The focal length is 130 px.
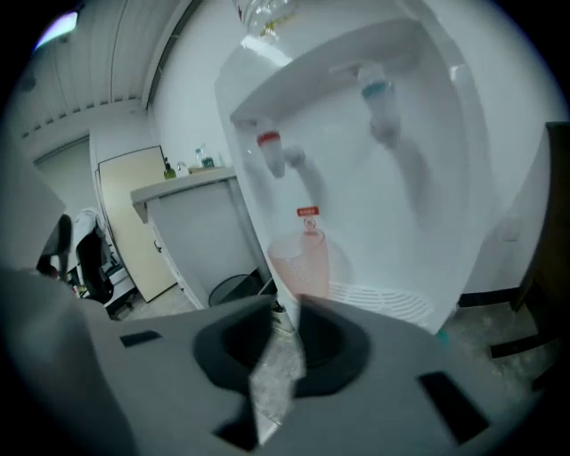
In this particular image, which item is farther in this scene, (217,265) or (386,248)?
(217,265)

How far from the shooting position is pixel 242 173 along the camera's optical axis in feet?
0.614

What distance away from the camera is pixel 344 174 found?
13.8 cm

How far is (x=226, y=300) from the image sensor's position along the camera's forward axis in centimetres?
60.4

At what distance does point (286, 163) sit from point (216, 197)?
1.922 ft

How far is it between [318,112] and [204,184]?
0.623 metres

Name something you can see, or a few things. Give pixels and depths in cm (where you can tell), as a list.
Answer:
- red tap (272,147): 12.1 cm
- blue tap (378,97)
- cup (301,263)

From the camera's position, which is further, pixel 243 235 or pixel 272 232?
pixel 243 235

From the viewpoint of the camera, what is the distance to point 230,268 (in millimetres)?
669

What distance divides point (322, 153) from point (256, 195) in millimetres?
109

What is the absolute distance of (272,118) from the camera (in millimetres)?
147

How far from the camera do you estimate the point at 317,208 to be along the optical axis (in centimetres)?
17.4

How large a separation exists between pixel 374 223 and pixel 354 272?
0.262ft

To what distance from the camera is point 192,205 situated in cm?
53.2

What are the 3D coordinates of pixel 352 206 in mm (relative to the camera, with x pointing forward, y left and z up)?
(148, -78, 24)

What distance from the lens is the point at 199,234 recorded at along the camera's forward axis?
550 mm

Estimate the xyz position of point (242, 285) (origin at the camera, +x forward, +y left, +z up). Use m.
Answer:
(0.679, 0.233, -0.320)

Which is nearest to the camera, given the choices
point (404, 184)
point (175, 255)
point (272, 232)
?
point (404, 184)
